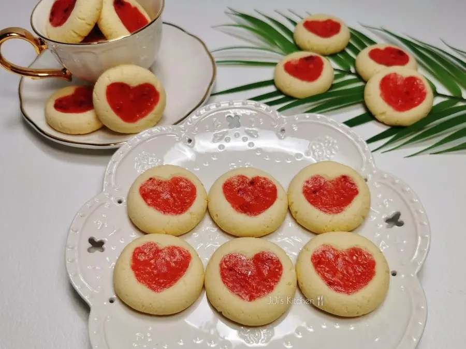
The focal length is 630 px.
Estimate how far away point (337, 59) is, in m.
0.48
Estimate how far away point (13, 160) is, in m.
0.42
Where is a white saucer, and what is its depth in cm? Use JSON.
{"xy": [170, 67], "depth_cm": 45.5}
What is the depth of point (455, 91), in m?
0.45
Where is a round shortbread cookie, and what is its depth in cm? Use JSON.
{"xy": [343, 274], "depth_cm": 33.5}
